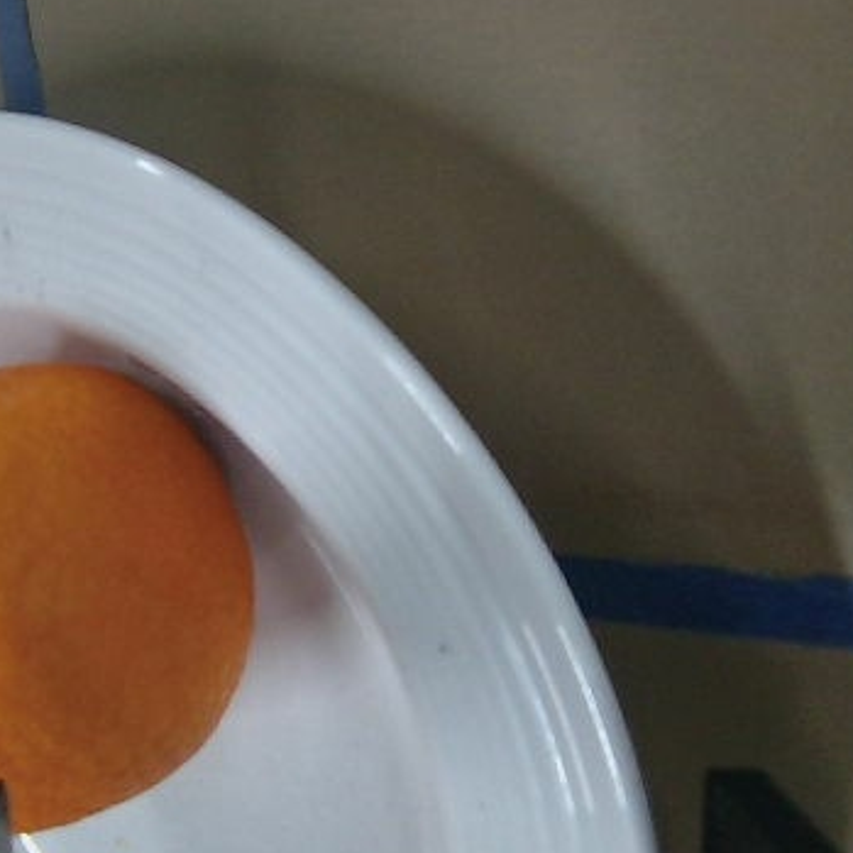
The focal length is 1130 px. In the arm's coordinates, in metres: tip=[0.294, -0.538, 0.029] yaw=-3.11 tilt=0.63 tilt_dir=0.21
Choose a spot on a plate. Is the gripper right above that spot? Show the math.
Plate: pixel (394, 746)
Spot straight below the gripper: (404, 762)
Gap right in the picture ≈ -0.005 m
Gap up in the picture ≈ -0.002 m
Picture right, in the arm's axes = (cos(yaw), sin(yaw)) = (cos(-3.11), sin(-3.11)) = (-1.000, -0.032)
Picture up, in the arm's axes = (-sin(yaw), cos(yaw)) = (0.032, -1.000)
Move = gap right * picture right + gap up * picture up = -0.005 * (-1.000, -0.032) + (-0.002) * (0.032, -1.000) = (0.005, 0.002) m
Target = tip + move = (0.294, -0.538) + (0.005, 0.002) = (0.299, -0.536) m
Length of the move = sqrt(0.005^2 + 0.002^2) = 0.005 m
Lined up (within 0.02 m)? 0.005 < 0.02, so yes
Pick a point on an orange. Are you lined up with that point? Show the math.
Orange: pixel (3, 592)
Spot straight below the gripper: (404, 762)
Gap right in the picture ≈ -0.037 m
Gap up in the picture ≈ 0.034 m
Picture right, in the arm's axes = (cos(yaw), sin(yaw)) = (cos(-3.11), sin(-3.11)) = (-1.000, -0.032)
Picture up, in the arm's axes = (-sin(yaw), cos(yaw)) = (0.032, -1.000)
Move = gap right * picture right + gap up * picture up = -0.037 * (-1.000, -0.032) + 0.034 * (0.032, -1.000) = (0.038, -0.033) m
Target = tip + move = (0.294, -0.538) + (0.038, -0.033) = (0.332, -0.571) m
Length of the move = sqrt(0.038^2 + (-0.033)^2) = 0.050 m
Lined up (within 0.02 m)? 0.050 >= 0.02, so no
